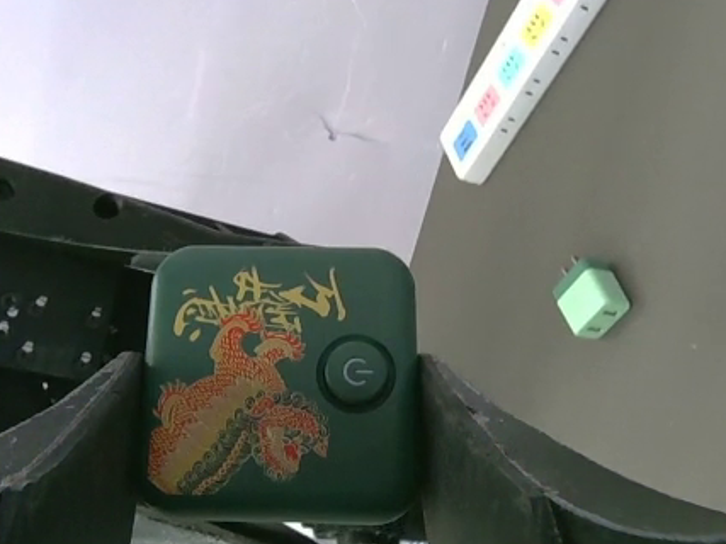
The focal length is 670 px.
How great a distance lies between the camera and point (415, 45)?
813 millimetres

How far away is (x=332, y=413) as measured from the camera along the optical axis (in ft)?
0.412

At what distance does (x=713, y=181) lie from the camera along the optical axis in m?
0.449

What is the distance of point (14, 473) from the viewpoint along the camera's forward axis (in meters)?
0.077

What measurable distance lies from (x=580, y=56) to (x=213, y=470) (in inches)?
22.25

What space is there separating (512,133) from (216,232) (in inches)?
20.61

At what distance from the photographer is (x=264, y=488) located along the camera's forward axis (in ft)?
0.400

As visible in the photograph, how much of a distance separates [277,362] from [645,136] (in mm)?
459

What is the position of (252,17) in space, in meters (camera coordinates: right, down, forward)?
(-0.125, -0.286, 0.742)

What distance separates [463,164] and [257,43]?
0.904ft

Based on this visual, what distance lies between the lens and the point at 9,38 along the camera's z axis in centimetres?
66.3

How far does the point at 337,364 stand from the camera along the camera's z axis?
0.127m

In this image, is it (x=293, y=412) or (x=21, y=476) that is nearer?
(x=21, y=476)

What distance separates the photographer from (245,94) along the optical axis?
2.501ft

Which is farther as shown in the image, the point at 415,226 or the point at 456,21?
the point at 415,226

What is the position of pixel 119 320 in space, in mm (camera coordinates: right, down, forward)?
(-78, 15, 207)

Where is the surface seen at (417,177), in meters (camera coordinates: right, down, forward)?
(0.067, -0.120, 0.862)

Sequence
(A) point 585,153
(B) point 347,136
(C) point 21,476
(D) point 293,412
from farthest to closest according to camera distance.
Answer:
(B) point 347,136
(A) point 585,153
(D) point 293,412
(C) point 21,476

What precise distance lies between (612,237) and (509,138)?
178 mm

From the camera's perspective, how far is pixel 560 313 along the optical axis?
55.6 cm

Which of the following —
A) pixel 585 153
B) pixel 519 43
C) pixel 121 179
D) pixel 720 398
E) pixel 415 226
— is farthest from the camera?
pixel 415 226

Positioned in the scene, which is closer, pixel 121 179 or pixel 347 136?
pixel 121 179

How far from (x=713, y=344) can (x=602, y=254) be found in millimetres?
119
